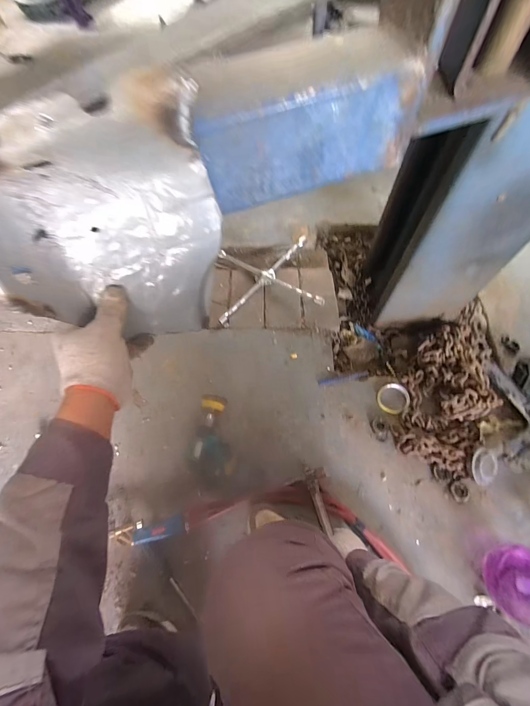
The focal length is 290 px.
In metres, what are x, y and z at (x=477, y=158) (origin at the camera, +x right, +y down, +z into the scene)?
(0.335, -0.306, 0.464)

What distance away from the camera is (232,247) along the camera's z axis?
107.1cm

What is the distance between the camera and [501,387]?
806mm

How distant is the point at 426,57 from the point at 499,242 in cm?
49.5

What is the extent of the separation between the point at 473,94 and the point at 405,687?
583mm

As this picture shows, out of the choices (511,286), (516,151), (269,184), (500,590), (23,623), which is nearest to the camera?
(23,623)

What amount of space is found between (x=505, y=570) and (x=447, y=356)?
0.474 metres

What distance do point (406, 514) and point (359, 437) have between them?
7.86 inches

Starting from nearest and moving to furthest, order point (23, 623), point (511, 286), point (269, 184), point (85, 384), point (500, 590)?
point (23, 623), point (85, 384), point (269, 184), point (500, 590), point (511, 286)

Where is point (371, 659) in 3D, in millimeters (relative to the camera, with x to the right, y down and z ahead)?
(91, 262, 252)

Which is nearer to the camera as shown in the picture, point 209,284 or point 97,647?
point 97,647

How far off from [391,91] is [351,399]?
662 millimetres

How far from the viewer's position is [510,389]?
0.797 meters

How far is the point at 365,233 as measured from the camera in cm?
109.9

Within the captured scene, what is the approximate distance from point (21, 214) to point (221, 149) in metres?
0.187

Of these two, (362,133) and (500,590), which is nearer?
(362,133)

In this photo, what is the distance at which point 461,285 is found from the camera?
2.385 feet

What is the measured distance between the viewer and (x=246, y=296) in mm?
953

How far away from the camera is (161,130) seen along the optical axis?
0.733 ft

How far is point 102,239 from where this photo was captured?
0.302 m

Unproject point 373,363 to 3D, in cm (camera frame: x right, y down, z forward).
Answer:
(33.3, 3.1, 90.4)

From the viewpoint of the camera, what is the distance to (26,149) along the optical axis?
0.200 metres
